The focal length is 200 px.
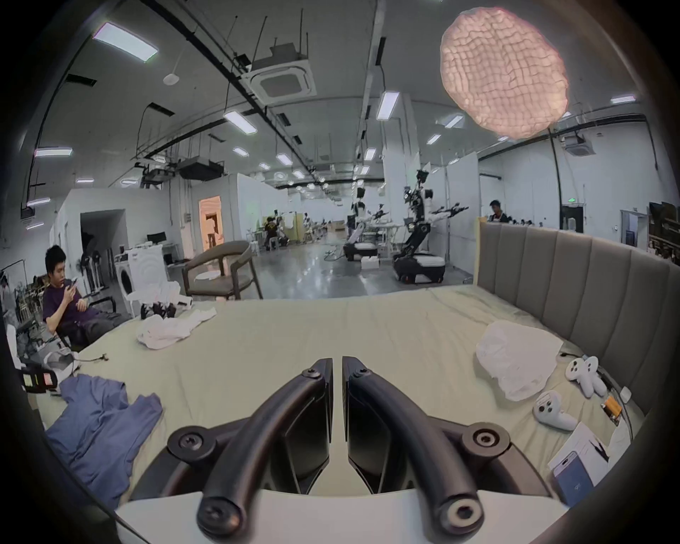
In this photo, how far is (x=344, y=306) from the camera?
0.879 meters

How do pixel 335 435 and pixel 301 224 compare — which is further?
pixel 301 224

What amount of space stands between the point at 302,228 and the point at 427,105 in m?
6.298

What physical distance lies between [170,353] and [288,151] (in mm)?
8056

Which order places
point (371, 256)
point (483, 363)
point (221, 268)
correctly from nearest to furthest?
1. point (483, 363)
2. point (221, 268)
3. point (371, 256)

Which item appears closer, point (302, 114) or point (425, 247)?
point (425, 247)

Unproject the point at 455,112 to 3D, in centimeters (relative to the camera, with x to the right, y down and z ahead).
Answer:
(409.7, -566.7, 483.0)

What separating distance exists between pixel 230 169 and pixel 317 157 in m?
3.614

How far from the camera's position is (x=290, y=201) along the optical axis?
730.5 centimetres

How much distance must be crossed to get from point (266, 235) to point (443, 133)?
25.512 feet

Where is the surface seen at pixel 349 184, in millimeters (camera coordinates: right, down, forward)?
(362, -3368, 7251)

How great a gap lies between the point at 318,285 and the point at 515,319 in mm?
2502

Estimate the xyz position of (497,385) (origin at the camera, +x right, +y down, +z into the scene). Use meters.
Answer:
(0.372, 0.269, 0.329)

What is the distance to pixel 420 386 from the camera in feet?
1.291

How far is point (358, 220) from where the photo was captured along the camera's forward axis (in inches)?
155.86

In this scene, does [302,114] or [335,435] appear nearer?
[335,435]

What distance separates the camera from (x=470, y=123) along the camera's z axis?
5.121m

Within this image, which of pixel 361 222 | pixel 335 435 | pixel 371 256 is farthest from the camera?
pixel 361 222

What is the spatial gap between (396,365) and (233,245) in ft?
5.836

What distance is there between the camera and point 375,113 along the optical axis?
5.163 m

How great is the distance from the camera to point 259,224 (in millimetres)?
7105

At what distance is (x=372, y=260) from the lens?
3.461 m

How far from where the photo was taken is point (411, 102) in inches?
184.74
